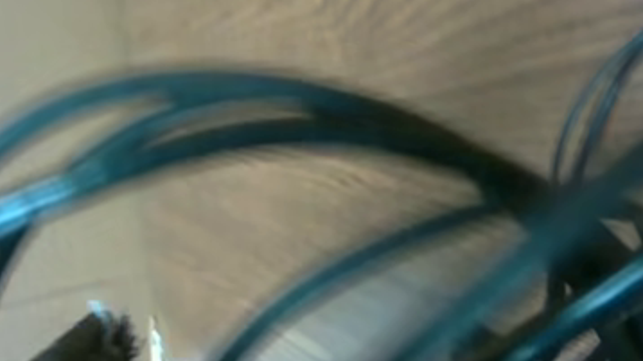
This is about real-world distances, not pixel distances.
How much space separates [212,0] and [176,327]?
17.96 inches

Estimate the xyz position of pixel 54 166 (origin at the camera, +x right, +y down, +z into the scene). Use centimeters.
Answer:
(-35.4, -1.9, 75.8)

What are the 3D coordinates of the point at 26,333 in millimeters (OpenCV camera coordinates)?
(-395, 204, 778)

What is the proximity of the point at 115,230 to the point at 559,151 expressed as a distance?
27.21 inches

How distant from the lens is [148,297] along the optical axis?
870 mm

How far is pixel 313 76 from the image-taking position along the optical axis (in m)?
0.435

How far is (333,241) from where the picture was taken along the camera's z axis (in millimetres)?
453

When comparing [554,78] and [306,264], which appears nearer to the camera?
[554,78]

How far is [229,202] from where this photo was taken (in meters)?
0.597

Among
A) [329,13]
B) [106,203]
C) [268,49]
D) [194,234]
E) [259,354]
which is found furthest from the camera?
[106,203]

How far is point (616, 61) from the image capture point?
0.822ft

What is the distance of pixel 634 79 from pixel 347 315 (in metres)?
0.276

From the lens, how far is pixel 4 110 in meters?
0.725

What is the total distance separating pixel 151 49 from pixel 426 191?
1.588 feet

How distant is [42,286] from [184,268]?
0.213 meters

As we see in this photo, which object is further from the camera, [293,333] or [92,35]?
[92,35]

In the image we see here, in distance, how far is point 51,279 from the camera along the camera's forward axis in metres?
0.788

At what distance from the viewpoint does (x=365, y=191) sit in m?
0.410

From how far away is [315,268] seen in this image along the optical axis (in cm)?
48.2

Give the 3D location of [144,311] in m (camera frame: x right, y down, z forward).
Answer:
(-0.263, 0.193, 0.871)

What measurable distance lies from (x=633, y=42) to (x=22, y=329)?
792 millimetres

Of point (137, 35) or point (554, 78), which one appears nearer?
point (554, 78)

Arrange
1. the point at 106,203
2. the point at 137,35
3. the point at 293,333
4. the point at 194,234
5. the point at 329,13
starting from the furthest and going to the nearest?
the point at 106,203 > the point at 137,35 > the point at 194,234 > the point at 293,333 > the point at 329,13
